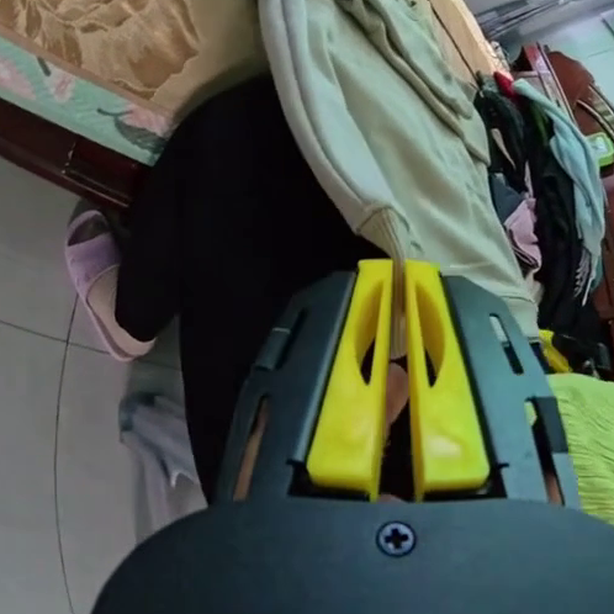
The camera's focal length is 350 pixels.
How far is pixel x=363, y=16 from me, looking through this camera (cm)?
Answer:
39.9 cm
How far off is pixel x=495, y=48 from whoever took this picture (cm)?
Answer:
188.3 cm
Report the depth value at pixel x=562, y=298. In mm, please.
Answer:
983 mm
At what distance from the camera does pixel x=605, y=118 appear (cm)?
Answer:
160.7 cm
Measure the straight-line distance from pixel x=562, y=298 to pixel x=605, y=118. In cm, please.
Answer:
190.0 cm
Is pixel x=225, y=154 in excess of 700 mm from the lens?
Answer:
No
